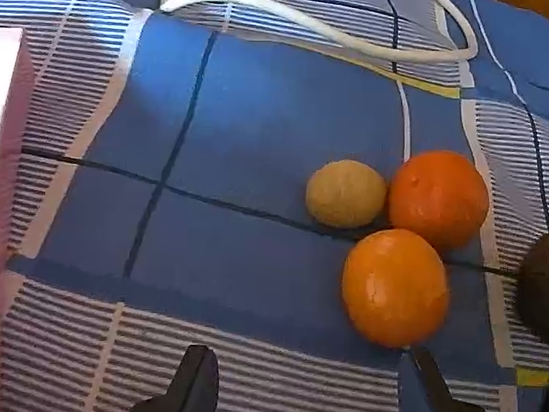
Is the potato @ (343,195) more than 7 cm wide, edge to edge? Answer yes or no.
No
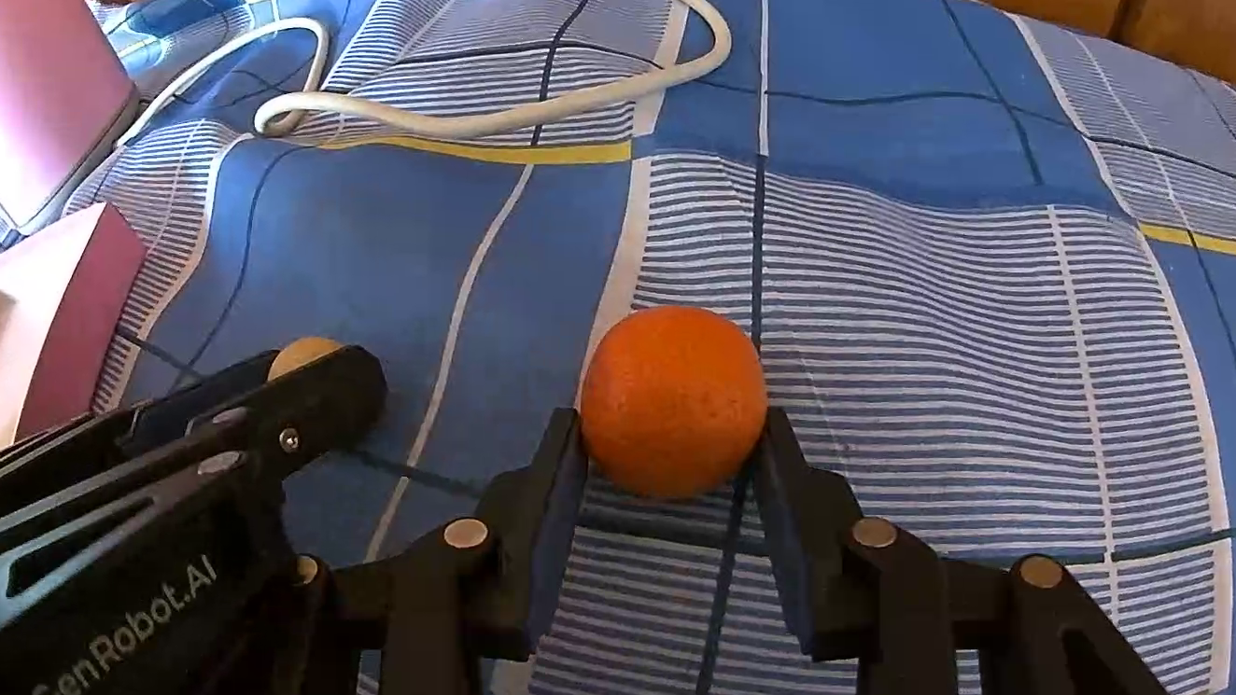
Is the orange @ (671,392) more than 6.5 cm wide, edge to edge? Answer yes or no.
No
